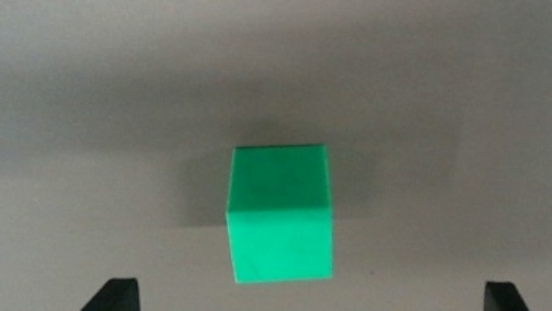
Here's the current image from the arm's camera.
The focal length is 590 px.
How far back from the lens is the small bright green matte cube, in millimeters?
approx. 178 millimeters
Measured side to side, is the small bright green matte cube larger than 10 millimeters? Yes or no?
yes
